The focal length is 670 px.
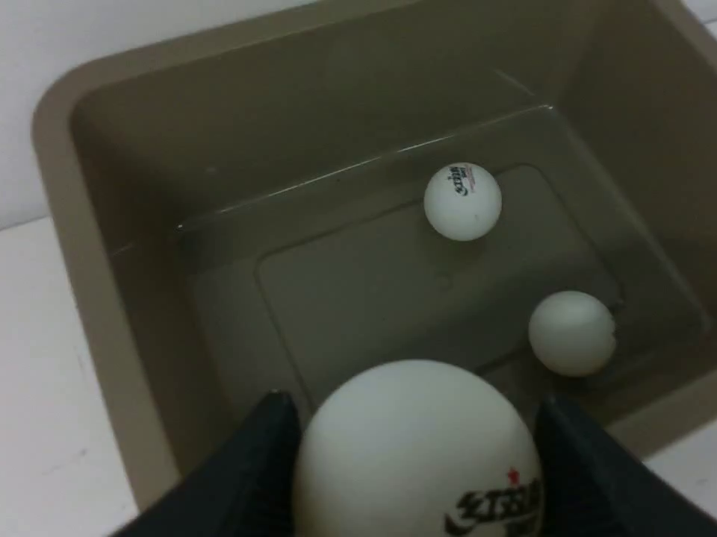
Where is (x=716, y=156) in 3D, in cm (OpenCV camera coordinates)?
(17.3, -5.4, 31.8)

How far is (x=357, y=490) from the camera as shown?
0.304ft

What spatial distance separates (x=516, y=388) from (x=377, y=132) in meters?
0.153

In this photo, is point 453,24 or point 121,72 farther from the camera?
point 453,24

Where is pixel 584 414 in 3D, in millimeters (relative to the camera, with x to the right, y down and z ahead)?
(36, 23, 104)

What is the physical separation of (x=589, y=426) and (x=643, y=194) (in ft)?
0.971

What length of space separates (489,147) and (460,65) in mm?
57

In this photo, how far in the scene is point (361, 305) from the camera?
338mm

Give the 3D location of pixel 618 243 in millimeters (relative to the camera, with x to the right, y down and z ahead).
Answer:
(143, -14, 364)

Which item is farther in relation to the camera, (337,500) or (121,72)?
(121,72)

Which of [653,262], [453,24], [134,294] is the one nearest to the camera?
[134,294]

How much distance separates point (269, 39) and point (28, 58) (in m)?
0.095

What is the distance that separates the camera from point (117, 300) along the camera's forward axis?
23.4 centimetres

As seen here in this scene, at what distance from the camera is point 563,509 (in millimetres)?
97

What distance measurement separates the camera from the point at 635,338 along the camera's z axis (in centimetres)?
33.8

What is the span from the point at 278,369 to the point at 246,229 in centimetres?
7.9

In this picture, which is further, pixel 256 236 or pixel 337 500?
pixel 256 236

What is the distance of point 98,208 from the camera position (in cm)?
25.7

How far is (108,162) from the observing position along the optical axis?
290 mm

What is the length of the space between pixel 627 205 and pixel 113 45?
272 mm

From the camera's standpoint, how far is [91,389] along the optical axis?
0.320 m

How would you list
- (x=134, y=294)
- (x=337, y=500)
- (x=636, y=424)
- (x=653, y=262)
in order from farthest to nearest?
(x=653, y=262) → (x=134, y=294) → (x=636, y=424) → (x=337, y=500)

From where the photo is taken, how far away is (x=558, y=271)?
1.161ft
